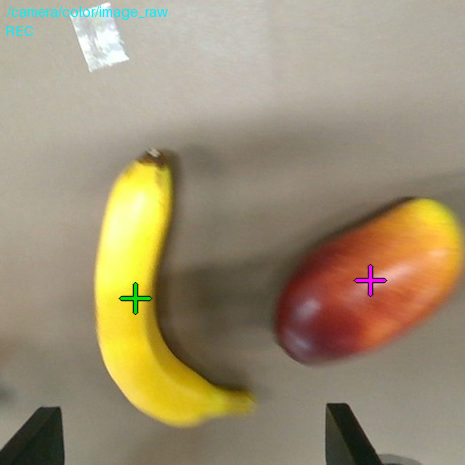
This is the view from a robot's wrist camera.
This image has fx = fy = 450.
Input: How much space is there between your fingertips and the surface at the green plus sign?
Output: 11.1 centimeters
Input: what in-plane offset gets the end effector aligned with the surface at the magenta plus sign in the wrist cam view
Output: right 8.8 centimeters / up 3.8 centimeters
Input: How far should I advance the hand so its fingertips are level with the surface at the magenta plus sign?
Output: 7.7 centimeters
